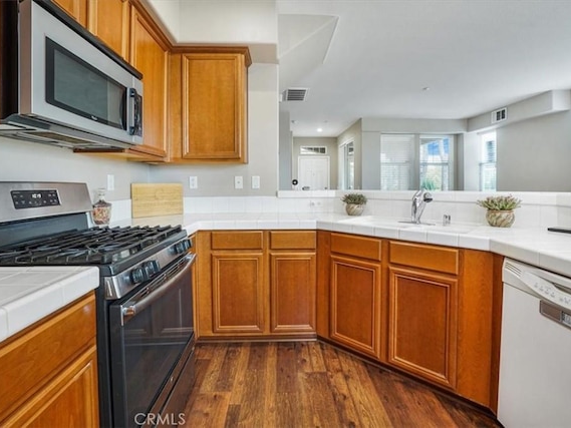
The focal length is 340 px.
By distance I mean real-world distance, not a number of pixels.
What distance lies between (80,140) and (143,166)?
1.17 meters

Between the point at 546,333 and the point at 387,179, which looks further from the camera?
the point at 387,179

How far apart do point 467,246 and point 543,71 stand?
4200mm

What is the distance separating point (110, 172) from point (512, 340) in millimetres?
2355

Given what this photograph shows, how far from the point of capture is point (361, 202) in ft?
8.58

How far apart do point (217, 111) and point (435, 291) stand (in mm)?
1861

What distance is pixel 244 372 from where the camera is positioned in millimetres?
2026

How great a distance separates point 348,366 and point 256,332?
0.67 metres

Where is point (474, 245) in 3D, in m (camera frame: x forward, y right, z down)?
(1.60, 0.90, 0.15)

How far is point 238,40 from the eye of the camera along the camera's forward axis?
2.35 metres

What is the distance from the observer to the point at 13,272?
0.91 metres

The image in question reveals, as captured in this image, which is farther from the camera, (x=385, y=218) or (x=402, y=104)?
(x=402, y=104)

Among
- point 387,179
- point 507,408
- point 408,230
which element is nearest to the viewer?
point 507,408

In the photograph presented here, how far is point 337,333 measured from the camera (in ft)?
7.41

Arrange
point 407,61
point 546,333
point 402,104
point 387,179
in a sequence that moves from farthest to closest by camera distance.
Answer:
point 387,179 → point 402,104 → point 407,61 → point 546,333

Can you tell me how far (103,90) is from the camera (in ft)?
4.67

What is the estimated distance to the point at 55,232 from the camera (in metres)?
1.53

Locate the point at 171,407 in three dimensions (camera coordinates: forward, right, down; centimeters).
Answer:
(143, -48, 81)

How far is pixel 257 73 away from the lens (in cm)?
281

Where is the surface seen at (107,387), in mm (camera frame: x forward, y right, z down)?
(1001, -521, 510)

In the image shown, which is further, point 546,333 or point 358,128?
point 358,128

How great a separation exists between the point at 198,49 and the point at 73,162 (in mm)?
1199

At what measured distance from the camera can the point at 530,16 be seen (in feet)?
9.30
